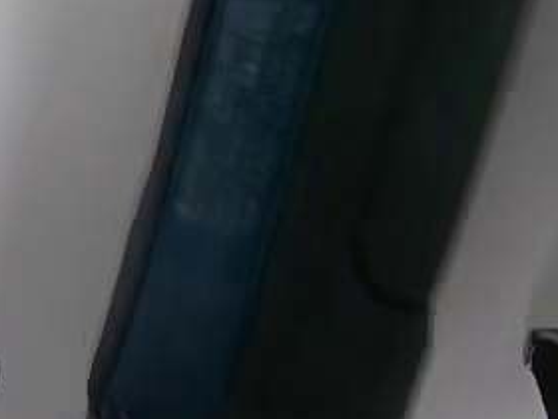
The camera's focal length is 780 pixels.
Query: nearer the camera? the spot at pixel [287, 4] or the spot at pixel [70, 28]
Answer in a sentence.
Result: That's the spot at pixel [287, 4].
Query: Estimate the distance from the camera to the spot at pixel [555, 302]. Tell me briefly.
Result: Somewhere near 10.7 cm.
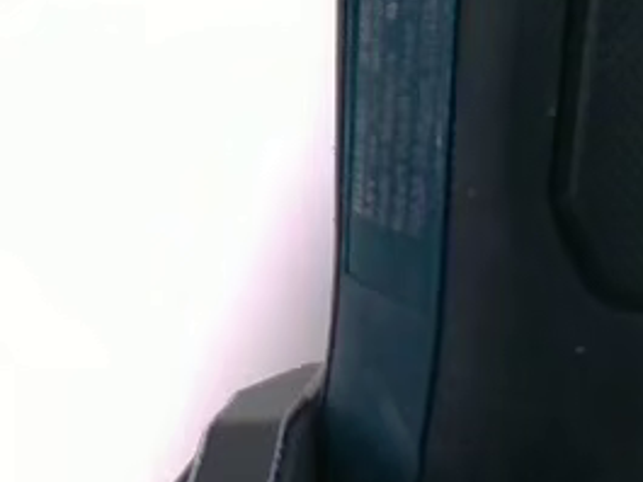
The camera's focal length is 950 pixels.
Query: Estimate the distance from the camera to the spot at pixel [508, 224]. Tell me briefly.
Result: Somewhere near 6.4 cm.
